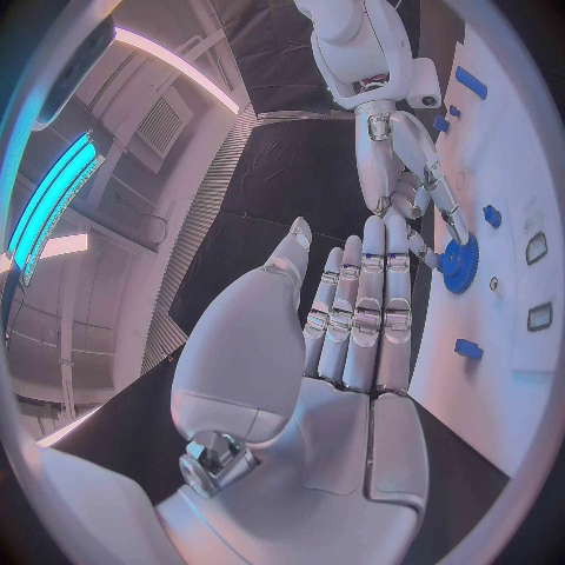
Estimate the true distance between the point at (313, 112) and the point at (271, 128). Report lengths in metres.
Approximately 0.35m.

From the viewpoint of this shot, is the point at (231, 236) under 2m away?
Yes.

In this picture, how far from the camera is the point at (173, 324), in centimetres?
Approximately 107cm.

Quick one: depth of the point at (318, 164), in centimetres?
Approximately 81cm.

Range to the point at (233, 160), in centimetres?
Approximately 114cm.

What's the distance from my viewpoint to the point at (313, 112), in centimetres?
Approximately 92cm.

